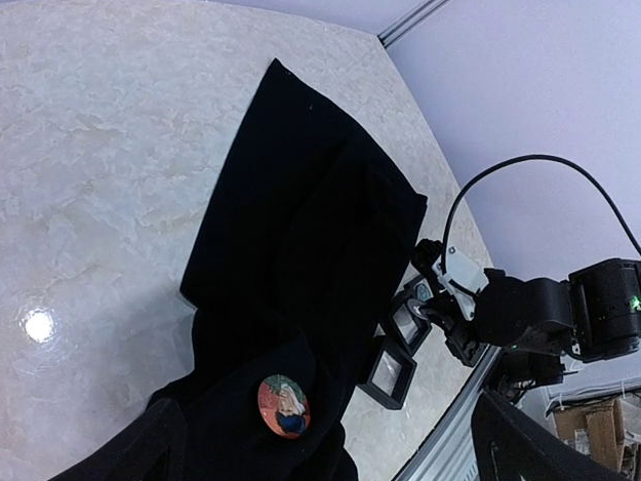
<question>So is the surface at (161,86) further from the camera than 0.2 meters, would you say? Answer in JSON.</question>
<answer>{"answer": true}</answer>
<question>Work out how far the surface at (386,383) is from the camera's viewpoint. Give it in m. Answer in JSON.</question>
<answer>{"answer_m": 0.408}</answer>
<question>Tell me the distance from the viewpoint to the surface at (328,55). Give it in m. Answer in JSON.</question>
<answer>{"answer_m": 0.580}</answer>
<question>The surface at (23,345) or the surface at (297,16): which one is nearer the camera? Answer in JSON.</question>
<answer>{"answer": "surface at (23,345)"}</answer>
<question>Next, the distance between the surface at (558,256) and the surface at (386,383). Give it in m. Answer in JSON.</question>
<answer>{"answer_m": 0.524}</answer>
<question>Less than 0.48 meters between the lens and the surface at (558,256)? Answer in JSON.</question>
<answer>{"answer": false}</answer>
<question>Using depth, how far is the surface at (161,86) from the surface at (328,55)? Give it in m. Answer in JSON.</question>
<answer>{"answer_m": 0.337}</answer>
